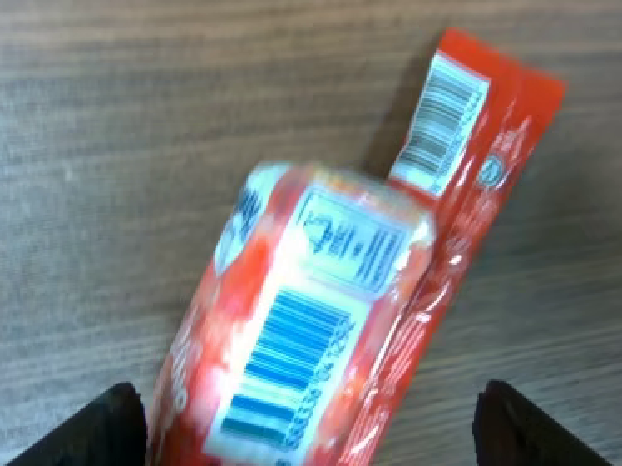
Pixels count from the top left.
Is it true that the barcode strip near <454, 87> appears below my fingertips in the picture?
No

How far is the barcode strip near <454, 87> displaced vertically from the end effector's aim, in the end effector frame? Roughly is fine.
4 cm up

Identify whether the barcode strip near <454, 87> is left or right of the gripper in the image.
Right

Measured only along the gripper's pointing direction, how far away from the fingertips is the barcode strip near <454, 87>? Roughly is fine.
6 cm

